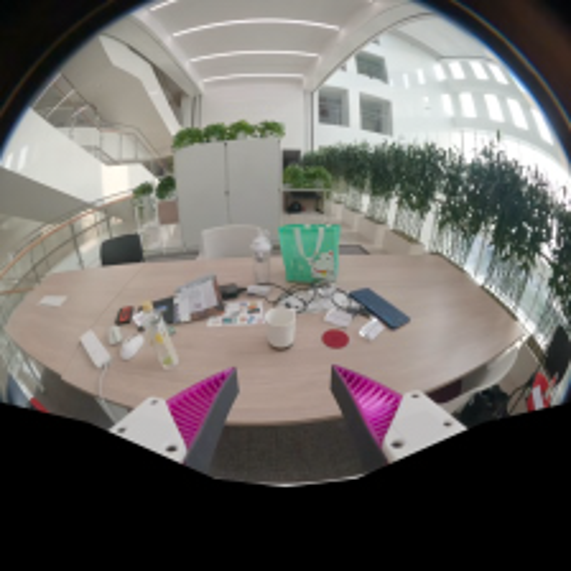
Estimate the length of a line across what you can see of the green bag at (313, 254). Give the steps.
Physical size ≈ 23.8 cm
Endpoints: (284, 254), (337, 254)
Size in the image = 337 - 284 = 53 px
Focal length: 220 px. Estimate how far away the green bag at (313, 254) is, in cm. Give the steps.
Depth = focal length · physical size / size in the image = 220 · 23.8 / 53 = 98.8 cm
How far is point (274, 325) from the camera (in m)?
0.616
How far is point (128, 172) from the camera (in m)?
3.707
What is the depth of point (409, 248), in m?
2.712
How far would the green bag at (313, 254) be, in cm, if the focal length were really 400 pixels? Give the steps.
Depth = focal length · physical size / size in the image = 400 · 23.8 / 53 = 179.6 cm
